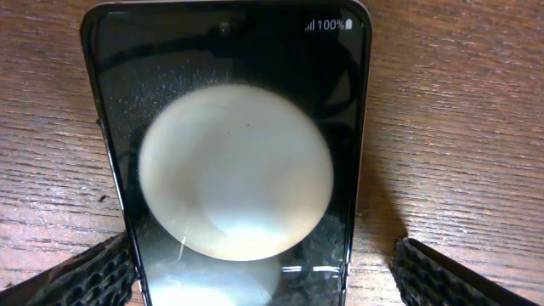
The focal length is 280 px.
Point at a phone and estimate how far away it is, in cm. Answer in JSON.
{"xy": [276, 53], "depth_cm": 7.2}
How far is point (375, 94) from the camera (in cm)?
8.0
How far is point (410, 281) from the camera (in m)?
0.092
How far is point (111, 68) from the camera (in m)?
0.074
